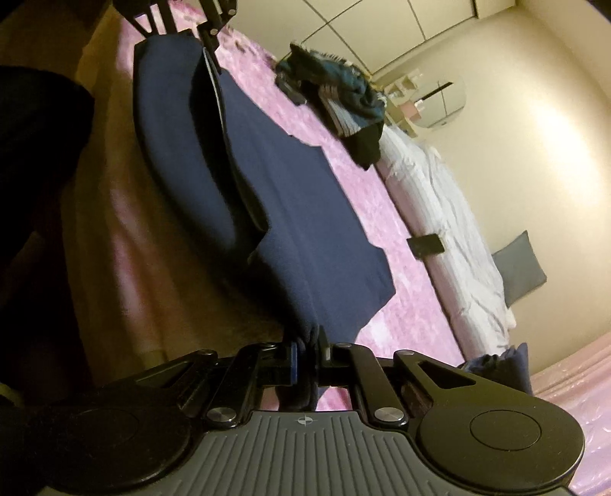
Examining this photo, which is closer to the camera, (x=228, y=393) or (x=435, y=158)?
(x=228, y=393)

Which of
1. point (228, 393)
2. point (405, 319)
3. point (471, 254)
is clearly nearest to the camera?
point (228, 393)

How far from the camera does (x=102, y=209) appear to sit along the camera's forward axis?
16.4cm

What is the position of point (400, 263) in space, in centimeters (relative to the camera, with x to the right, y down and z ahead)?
(23.6, 1.3, 67.2)

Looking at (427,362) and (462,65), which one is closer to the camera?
(427,362)

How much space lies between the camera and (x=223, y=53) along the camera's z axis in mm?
437

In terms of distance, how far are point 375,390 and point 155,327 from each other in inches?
5.80

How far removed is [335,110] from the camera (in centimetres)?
69.3

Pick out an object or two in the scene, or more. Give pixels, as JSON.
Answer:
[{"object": "pink bed", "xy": [401, 244]}]

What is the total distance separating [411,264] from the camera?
76.3 cm

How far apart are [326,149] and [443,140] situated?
63.34 inches

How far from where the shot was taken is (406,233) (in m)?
0.902

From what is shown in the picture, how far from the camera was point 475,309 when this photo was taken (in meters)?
0.896

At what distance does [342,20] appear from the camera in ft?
4.266

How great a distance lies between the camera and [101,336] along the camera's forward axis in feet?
0.456

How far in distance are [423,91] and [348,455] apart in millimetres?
2377

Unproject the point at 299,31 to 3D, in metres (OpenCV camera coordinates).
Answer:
(-0.024, -1.377, 1.330)

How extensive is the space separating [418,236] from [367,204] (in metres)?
0.342
